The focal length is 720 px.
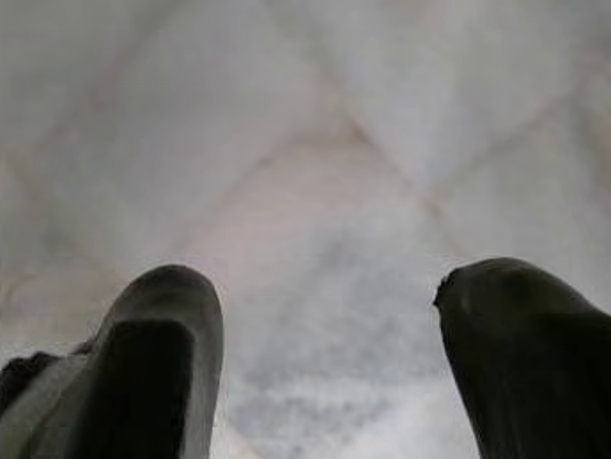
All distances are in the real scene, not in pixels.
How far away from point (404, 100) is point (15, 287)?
14.94 inches

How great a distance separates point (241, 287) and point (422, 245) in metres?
0.163

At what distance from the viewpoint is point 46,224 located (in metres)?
0.603

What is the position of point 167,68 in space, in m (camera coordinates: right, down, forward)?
(-0.121, -0.141, 0.617)

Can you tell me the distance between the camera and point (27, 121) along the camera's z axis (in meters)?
0.599

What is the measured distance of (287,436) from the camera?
62.7cm

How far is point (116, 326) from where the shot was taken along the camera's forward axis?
76 millimetres

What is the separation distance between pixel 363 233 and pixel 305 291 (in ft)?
0.238

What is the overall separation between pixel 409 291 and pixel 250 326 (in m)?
0.143

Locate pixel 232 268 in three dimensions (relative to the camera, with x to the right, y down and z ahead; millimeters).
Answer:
(-64, 34, 624)

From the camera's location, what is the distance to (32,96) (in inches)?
23.61

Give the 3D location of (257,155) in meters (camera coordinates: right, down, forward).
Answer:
(-0.043, -0.066, 0.629)

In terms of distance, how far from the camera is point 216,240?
0.623 meters

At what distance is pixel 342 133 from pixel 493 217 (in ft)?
0.501

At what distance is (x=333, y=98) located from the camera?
0.638 m

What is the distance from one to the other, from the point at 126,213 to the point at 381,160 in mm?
229

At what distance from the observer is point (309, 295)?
0.632 m

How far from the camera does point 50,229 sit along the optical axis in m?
0.604
